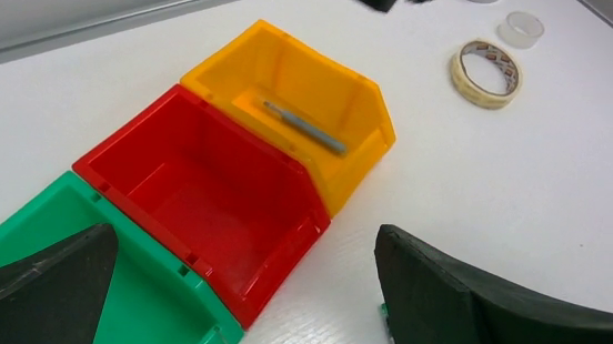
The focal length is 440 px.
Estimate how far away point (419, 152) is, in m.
0.463
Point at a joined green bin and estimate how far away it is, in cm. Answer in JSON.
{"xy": [167, 332], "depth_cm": 34.5}
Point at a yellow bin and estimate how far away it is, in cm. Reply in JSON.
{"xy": [263, 66], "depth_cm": 45.7}
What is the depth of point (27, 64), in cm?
48.6
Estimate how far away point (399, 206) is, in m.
0.426
